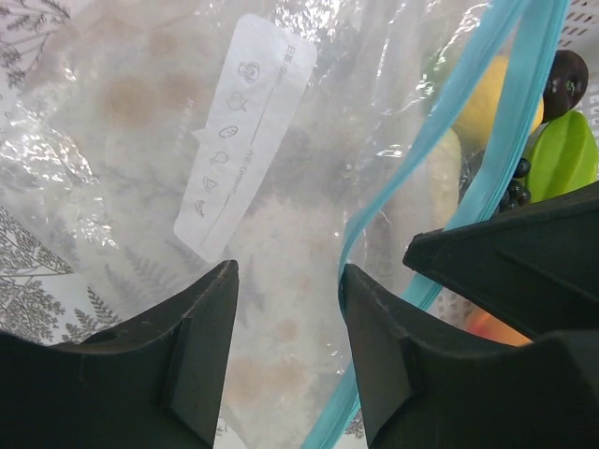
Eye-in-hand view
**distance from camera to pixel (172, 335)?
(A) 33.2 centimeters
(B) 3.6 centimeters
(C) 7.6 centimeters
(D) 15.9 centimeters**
C

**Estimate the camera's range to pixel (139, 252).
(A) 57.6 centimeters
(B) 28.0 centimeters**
B

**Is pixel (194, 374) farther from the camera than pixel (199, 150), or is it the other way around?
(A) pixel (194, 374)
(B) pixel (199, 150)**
B

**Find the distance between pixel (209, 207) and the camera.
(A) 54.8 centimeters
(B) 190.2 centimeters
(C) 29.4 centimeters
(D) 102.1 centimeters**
C

